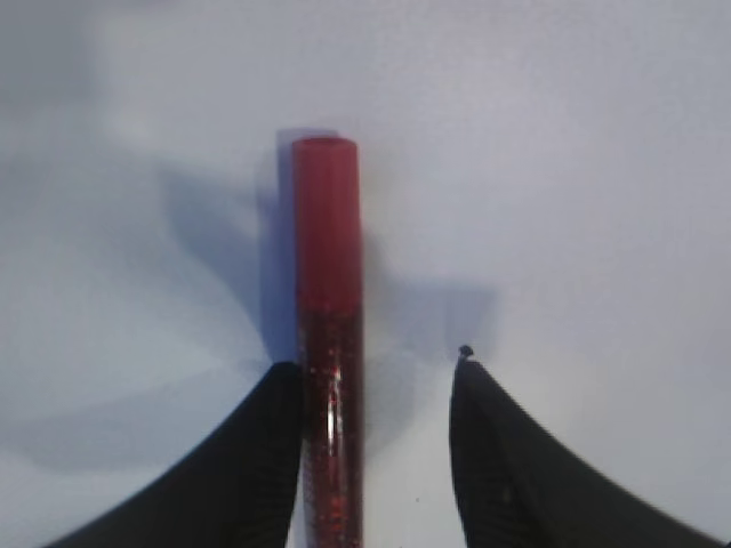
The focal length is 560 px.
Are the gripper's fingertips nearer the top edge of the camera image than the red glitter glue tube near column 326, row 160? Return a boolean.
false
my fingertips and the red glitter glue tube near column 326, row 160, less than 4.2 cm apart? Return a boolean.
false
